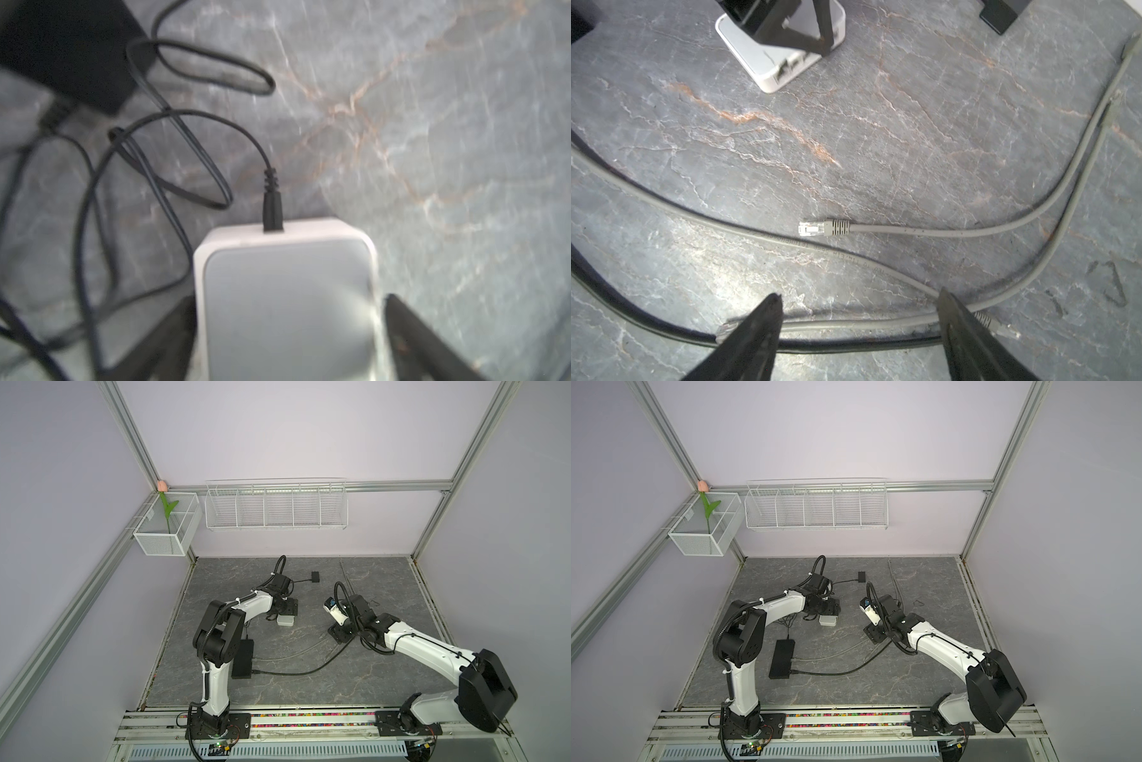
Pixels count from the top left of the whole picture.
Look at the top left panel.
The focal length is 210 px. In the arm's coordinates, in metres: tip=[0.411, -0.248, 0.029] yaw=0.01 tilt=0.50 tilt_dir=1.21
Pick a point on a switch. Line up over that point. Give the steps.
Switch: at (287, 297)
Where the gripper would land: (283, 311)
Error right in the image ~ -0.002 m
Error up in the image ~ 0.012 m
Image right, in the arm's axes = (cos(yaw), sin(yaw)) = (cos(0.01), sin(0.01)) = (1.000, 0.010)
Image up, in the arm's axes = (-sin(yaw), cos(yaw)) = (-0.010, 1.000)
Move = error right * image right + error up * image up = -0.002 * (1.000, 0.010) + 0.012 * (-0.010, 1.000) = (-0.002, 0.012) m
Target = tip + move = (0.411, -0.248) + (-0.002, 0.012) = (0.409, -0.236) m
Distance to move = sqrt((-0.002)**2 + 0.012**2) = 0.012 m
Lined up before the move (within 0.02 m)? 0.012 < 0.02, so yes
